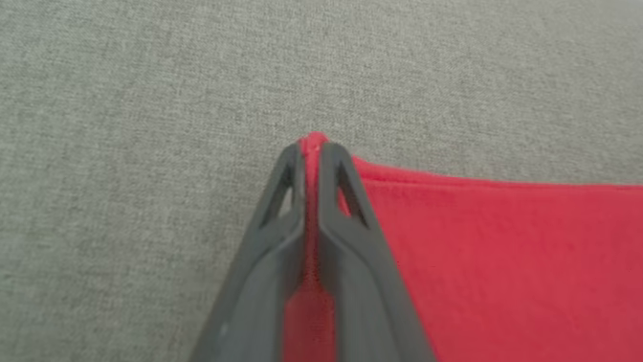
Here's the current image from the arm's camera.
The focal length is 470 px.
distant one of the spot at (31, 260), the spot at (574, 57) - the spot at (574, 57)
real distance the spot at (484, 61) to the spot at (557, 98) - 3.2 centimetres
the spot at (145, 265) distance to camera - 11.5 centimetres
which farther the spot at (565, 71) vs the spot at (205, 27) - the spot at (565, 71)
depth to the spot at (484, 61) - 18.3 centimetres
